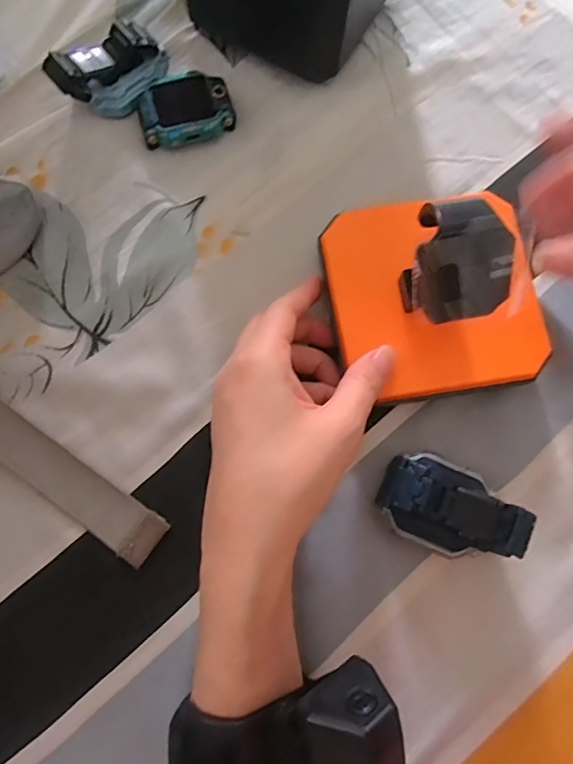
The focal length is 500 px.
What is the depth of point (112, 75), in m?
0.274
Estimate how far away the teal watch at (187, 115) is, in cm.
29.4
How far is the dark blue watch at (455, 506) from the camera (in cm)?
23.9
